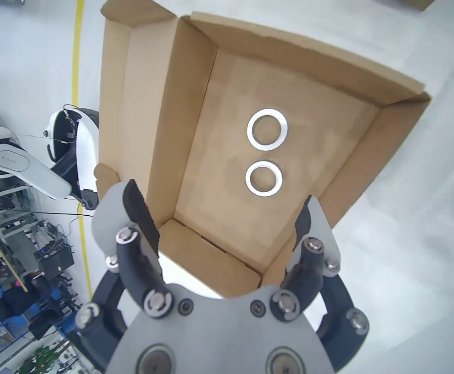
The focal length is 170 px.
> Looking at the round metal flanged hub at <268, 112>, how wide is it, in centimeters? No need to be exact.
Approximately 5 cm.
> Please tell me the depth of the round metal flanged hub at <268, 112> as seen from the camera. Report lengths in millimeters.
Approximately 200 mm.
